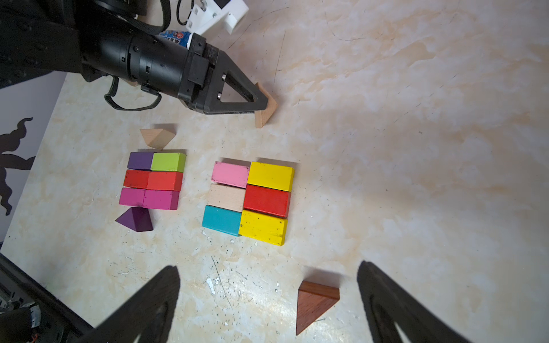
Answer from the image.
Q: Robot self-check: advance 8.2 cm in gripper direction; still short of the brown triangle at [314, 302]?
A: no
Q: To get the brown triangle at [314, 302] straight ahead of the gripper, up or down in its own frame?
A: down
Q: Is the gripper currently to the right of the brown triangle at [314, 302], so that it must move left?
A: no
